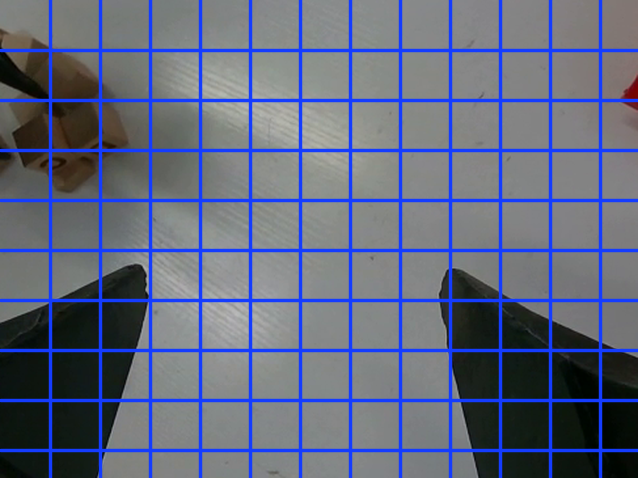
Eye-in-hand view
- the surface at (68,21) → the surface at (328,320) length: 13 inches
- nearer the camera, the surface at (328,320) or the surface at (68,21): the surface at (328,320)
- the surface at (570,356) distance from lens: 3 inches
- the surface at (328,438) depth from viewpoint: 13 inches
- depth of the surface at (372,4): 14 inches
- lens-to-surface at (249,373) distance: 14 inches
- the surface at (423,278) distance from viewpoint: 13 inches
